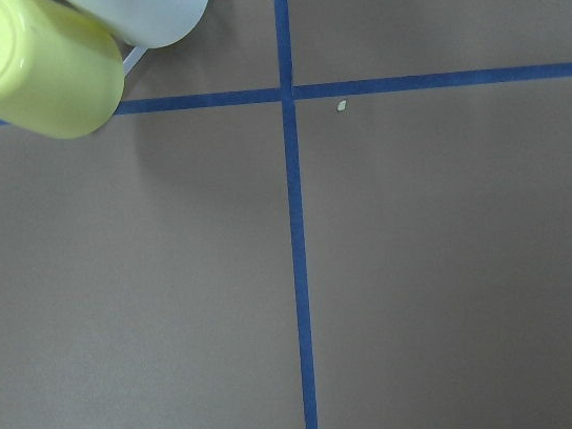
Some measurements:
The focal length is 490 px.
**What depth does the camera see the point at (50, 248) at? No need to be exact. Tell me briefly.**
384 mm.

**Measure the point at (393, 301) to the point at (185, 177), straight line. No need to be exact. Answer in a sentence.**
It comes to 182 mm.

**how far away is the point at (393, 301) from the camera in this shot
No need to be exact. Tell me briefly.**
Close to 363 mm.

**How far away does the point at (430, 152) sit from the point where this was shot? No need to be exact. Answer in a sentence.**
It's 353 mm away.

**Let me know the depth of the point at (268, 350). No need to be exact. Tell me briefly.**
374 mm.

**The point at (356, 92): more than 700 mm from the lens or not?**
no

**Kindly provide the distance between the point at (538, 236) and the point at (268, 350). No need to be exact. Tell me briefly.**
Close to 216 mm.

